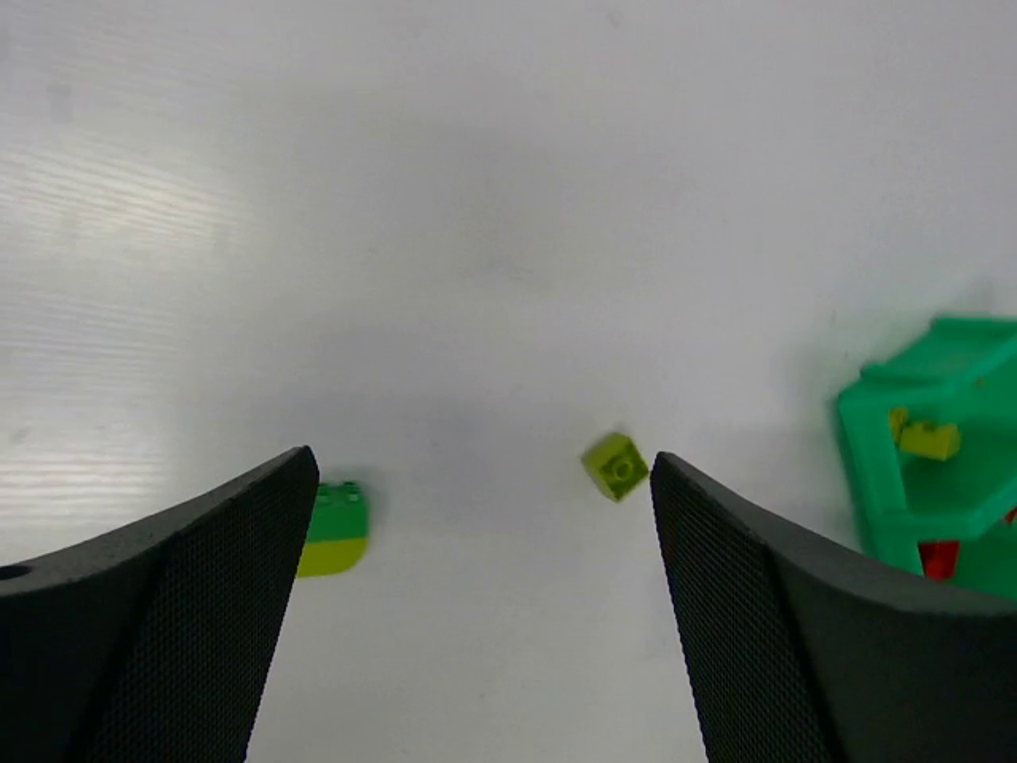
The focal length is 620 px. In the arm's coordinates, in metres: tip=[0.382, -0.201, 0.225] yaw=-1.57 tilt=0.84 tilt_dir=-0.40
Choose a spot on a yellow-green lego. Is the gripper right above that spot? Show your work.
Yellow-green lego: pixel (615, 464)
Going straight down, the gripper lands at: (345, 372)
Offset right in the picture ≈ 0.167 m
Offset up in the picture ≈ -0.064 m
Picture right, in the arm's axes = (cos(yaw), sin(yaw)) = (cos(-1.57), sin(-1.57)) = (0.001, -1.000)
Picture up, in the arm's axes = (-sin(yaw), cos(yaw)) = (1.000, 0.001)
Move = offset right × picture right + offset up × picture up = 0.167 × (0.001, -1.000) + (-0.064) × (1.000, 0.001) = (-0.064, -0.167) m
New position = tip + move = (0.382, -0.201) + (-0.064, -0.167) = (0.318, -0.368) m
Length of the move = √((-0.064)² + (-0.167)²) = 0.179 m
Lined up (within 0.02 m)? 0.179 ≥ 0.02, so no
